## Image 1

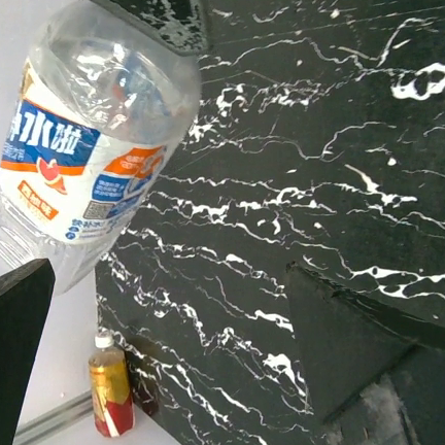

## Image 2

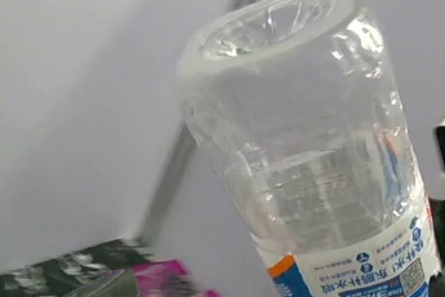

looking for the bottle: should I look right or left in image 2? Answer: Right
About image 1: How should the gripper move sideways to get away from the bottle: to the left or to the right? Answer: Right
